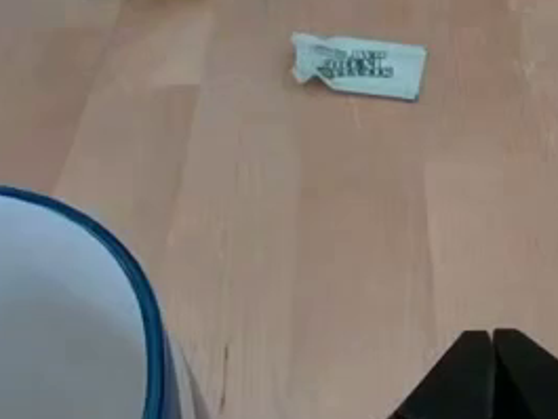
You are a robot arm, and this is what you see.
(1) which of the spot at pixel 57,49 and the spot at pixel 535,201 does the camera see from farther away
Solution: spot at pixel 57,49
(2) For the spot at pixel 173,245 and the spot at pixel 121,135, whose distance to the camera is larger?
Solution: spot at pixel 121,135
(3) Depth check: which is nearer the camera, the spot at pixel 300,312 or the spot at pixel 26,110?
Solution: spot at pixel 300,312
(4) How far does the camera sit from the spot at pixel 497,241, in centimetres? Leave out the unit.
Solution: 22.7
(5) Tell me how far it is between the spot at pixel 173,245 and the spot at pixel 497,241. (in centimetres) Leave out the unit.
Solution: 11.3
